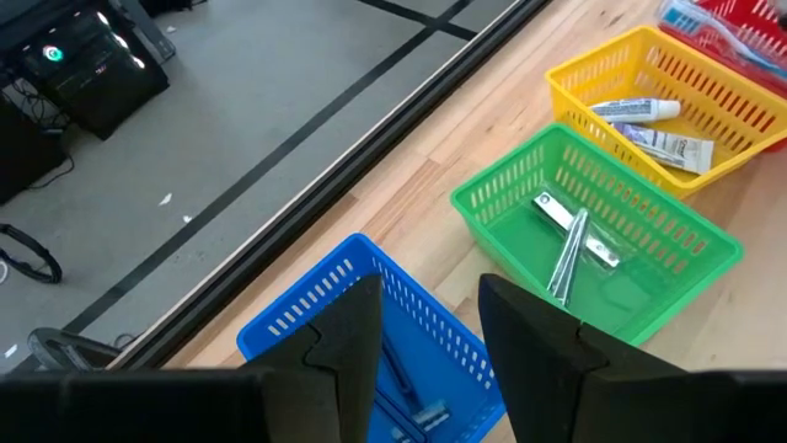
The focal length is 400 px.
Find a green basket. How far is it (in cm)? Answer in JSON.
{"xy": [604, 234], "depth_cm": 31.2}
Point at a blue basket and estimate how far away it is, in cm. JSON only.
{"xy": [424, 337], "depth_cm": 29.7}
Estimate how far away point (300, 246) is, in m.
0.363
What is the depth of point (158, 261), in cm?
145.8
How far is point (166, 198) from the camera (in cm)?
162.2
